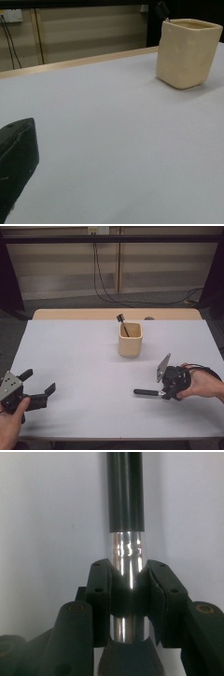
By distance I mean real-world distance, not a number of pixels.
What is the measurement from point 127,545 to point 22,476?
7.8 cm

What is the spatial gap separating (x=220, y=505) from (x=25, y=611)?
0.13m

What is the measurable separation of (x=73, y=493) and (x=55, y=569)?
4.5 centimetres

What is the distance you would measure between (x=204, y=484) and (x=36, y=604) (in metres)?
0.12

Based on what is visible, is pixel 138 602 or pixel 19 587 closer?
pixel 138 602

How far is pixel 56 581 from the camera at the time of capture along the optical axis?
0.12 m

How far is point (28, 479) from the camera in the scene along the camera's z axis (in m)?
0.11

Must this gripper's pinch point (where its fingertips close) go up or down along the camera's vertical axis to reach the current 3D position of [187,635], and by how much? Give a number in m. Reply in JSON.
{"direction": "down", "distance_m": 0.017}

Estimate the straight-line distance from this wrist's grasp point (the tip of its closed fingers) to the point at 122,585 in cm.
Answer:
2.9

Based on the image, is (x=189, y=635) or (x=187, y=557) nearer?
(x=189, y=635)

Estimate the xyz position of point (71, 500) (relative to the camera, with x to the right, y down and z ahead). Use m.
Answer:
(-0.023, -0.036, 0.115)

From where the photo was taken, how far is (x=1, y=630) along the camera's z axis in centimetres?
12.4

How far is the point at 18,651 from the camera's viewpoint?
0.06 meters

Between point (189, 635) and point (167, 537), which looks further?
point (167, 537)

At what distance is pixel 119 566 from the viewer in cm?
8.4

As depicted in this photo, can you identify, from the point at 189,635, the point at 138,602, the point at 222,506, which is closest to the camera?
the point at 189,635

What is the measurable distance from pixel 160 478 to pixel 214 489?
0.100ft

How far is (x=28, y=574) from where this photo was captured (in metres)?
0.12

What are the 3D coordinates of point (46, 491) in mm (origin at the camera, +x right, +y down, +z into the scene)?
(-38, -41, 115)

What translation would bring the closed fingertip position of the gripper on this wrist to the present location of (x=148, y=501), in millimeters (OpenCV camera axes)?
(13, -41, 1)

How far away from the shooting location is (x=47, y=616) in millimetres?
122

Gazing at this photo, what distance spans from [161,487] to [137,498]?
1.59 inches

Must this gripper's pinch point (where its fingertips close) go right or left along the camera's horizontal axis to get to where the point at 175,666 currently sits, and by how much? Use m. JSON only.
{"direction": "right", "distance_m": 0.024}

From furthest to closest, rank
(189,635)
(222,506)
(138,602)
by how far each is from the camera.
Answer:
1. (222,506)
2. (138,602)
3. (189,635)

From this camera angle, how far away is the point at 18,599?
122 millimetres

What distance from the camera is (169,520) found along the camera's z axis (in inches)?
4.50

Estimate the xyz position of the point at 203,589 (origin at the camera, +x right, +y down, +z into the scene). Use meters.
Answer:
(0.053, 0.015, 0.118)
